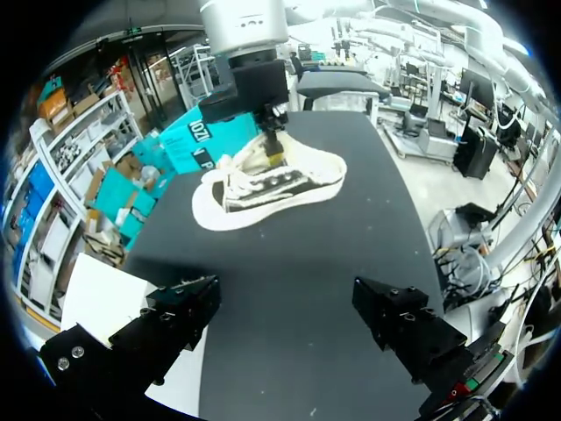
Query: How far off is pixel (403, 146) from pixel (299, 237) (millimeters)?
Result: That's roughly 1931 millimeters.
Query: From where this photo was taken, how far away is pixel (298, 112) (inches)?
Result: It's roughly 28.4 inches from the lens.
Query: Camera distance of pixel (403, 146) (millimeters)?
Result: Roughly 1585 millimeters from the viewpoint.
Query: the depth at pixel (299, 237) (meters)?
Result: Roughly 0.324 meters.
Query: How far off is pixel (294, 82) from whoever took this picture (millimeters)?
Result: I'd say 1422 millimeters.
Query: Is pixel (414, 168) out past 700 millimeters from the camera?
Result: Yes
